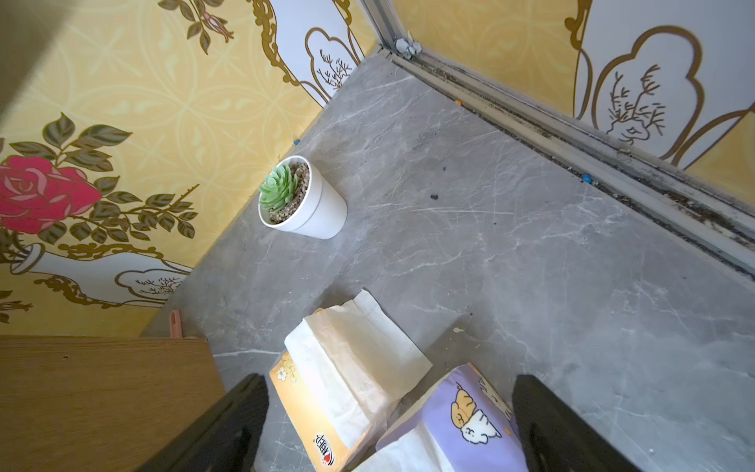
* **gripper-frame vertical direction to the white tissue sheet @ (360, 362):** Down
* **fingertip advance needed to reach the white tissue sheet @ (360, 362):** 123 millimetres
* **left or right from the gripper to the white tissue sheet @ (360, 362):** Left
